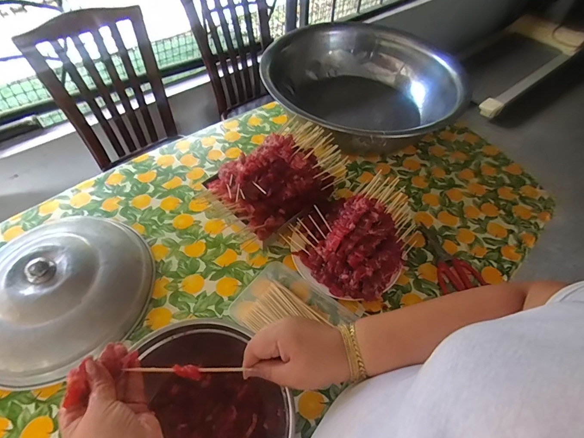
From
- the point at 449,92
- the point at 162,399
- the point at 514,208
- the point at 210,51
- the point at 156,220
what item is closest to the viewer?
the point at 162,399

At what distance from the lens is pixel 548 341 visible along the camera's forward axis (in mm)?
214

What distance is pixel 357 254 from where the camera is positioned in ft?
2.299

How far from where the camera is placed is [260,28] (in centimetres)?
163.2

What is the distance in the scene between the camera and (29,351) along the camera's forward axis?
58.8 centimetres

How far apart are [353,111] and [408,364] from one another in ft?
3.282

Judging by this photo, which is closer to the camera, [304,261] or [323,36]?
[304,261]

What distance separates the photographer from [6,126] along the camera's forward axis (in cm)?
129.8

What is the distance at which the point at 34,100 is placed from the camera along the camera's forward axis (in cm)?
135.3

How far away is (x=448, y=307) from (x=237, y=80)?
1.537 meters

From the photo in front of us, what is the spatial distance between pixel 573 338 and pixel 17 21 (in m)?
1.644

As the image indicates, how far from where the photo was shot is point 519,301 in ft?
1.228

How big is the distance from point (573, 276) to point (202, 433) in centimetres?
195.3

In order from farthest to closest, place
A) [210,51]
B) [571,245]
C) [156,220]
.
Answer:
[571,245] → [210,51] → [156,220]

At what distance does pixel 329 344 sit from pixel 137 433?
0.689ft

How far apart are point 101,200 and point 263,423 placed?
67.0 centimetres

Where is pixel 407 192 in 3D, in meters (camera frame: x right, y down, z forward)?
(0.323, -0.073, 0.951)

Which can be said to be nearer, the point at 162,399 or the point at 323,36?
the point at 162,399

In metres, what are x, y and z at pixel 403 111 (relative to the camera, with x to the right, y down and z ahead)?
(0.385, -0.369, 1.178)

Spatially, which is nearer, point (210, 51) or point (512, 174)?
point (512, 174)

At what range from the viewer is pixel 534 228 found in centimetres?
89.2

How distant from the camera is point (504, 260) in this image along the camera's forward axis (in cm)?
83.0

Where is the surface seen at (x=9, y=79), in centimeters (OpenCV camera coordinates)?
(-105.0, -51.9, 126.7)
